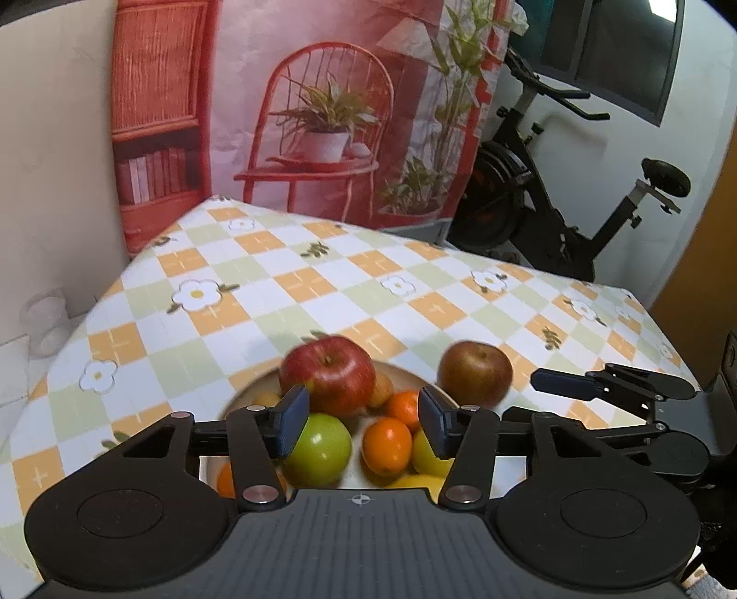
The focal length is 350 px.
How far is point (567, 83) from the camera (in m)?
1.15
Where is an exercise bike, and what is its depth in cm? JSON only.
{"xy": [492, 213], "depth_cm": 134.9}
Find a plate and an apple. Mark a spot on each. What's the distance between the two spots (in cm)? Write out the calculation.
Plate: at (357, 477), depth: about 22.2 cm
Apple: at (336, 371), depth: about 22.2 cm
Gap across the image: about 7.8 cm
Depth gap = 22.2 - 22.2 = 0.0 cm
Total distance = sqrt(gap across the image^2 + depth gap^2) = sqrt(7.8^2 + 0.0^2) = 7.8 cm
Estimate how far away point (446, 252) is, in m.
0.53
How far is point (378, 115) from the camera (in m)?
0.86
